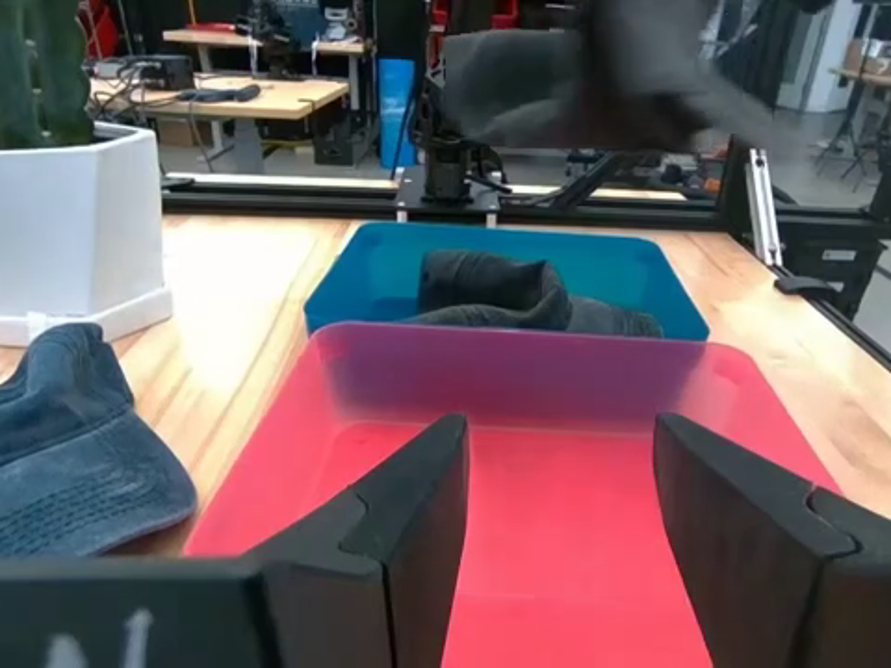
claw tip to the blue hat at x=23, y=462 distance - 29.1 centimetres
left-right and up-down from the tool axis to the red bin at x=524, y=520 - 0.3 centimetres left and 14.1 centimetres down
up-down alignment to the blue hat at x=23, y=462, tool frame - 9.3 centimetres down
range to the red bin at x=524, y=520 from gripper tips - 21.9 centimetres
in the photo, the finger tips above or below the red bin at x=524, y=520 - above
